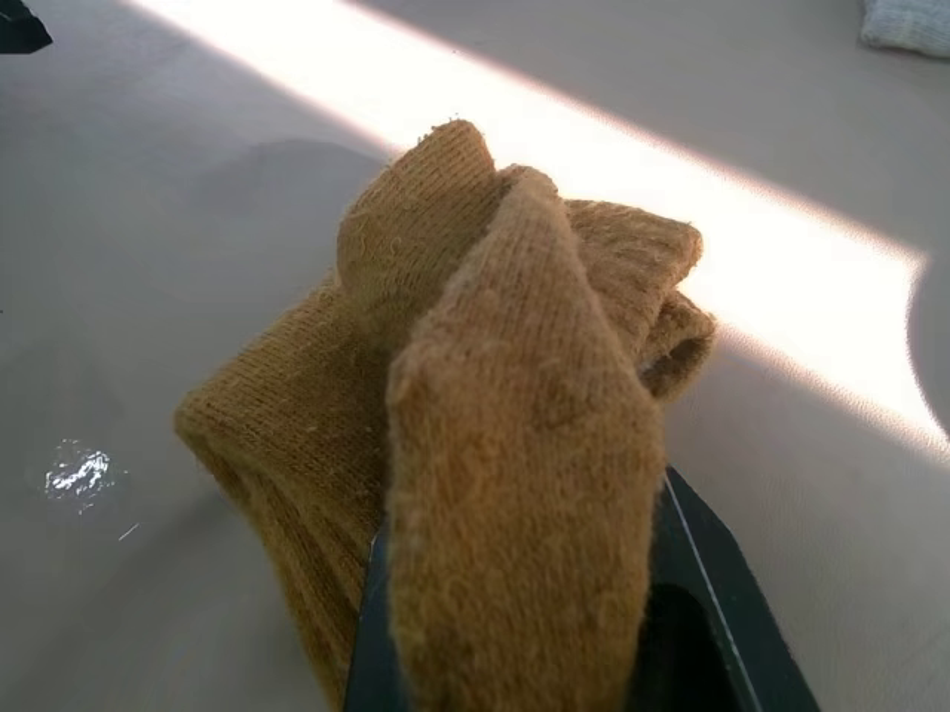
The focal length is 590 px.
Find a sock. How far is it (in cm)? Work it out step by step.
Location: (526, 436)
Edge pixels: (392, 441), (661, 441)
Apparent span = 661 - 392 = 269 px
Real span ~ 2.8 cm
Distance = focal length * real span / apparent span = 590 * 2.8 / 269 = 6.1 cm
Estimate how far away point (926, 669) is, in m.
0.08
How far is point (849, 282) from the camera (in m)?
0.12
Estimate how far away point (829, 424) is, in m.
0.10
